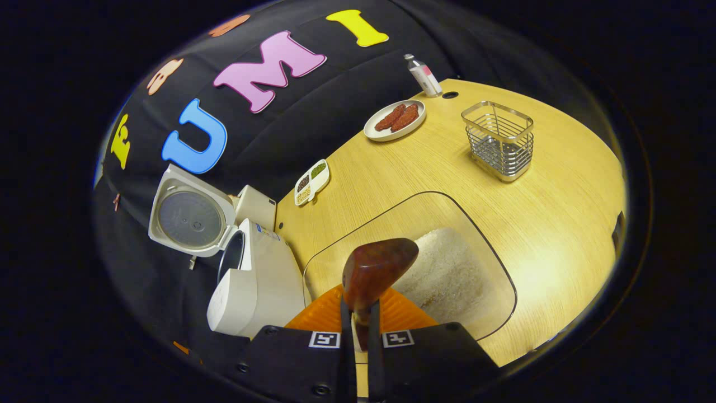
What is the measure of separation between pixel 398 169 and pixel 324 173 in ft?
0.833

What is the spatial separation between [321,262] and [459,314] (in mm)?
290

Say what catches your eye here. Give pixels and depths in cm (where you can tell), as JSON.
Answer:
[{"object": "clear rice tray", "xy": [491, 268]}, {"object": "chopstick holder", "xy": [498, 140], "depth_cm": 15.6}, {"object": "wooden spoon", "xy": [375, 268], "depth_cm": 8.4}]

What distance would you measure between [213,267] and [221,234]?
0.769ft

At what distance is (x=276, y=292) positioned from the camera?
23.6 centimetres

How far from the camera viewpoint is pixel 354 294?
3.58 inches

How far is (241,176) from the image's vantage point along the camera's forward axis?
621 mm

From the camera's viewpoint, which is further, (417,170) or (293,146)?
(293,146)

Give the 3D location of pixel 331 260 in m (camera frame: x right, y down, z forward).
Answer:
(-0.055, 0.125, 0.345)

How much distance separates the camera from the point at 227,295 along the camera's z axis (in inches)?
6.42

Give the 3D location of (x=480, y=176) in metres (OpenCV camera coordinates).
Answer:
(0.203, -0.056, 0.247)

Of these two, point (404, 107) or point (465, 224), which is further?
point (404, 107)

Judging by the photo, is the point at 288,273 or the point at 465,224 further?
the point at 288,273

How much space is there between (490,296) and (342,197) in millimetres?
386

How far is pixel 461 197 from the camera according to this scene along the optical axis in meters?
0.252

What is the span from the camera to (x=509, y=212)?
188 millimetres

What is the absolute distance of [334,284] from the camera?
11.94 inches

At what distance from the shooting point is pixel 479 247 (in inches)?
7.68
